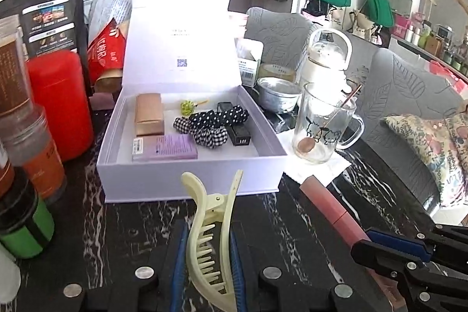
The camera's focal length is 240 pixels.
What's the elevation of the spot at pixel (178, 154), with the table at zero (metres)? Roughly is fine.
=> Roughly 0.02 meters.
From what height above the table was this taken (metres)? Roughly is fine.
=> Roughly 0.22 meters.
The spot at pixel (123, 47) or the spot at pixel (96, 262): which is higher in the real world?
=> The spot at pixel (123, 47).
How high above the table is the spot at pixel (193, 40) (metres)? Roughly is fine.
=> Roughly 0.12 meters.
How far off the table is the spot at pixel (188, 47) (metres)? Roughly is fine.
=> Roughly 0.11 meters.
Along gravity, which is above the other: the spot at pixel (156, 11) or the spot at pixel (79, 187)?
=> The spot at pixel (156, 11).
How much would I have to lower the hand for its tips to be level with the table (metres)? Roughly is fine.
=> Roughly 0.11 meters.
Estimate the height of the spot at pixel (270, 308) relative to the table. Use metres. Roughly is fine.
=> Roughly 0.15 meters.
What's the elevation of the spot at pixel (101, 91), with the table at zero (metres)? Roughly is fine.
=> Roughly 0.04 meters.
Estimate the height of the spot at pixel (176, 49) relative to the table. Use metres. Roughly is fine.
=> Roughly 0.11 meters.
